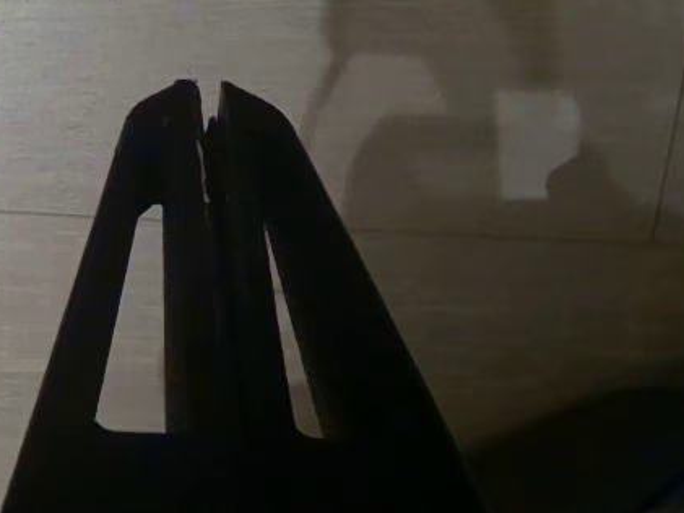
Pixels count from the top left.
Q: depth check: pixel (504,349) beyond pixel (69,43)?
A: yes
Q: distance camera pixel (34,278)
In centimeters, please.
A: 52.8
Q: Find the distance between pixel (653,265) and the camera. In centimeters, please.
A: 58.7
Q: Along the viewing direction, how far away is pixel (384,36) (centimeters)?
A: 51.8
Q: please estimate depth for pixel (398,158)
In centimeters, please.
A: 54.2
